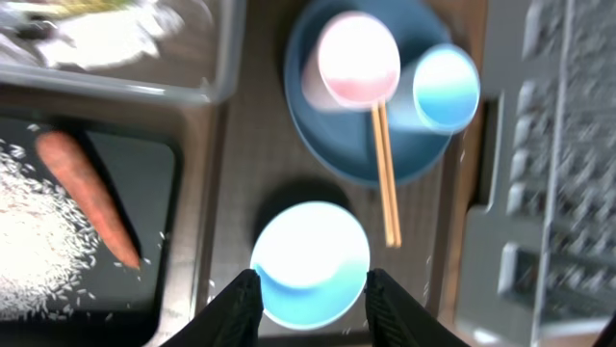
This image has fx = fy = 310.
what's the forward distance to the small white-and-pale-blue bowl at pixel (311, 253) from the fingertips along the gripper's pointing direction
About 19.8 centimeters

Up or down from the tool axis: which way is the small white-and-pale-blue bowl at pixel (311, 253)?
Down

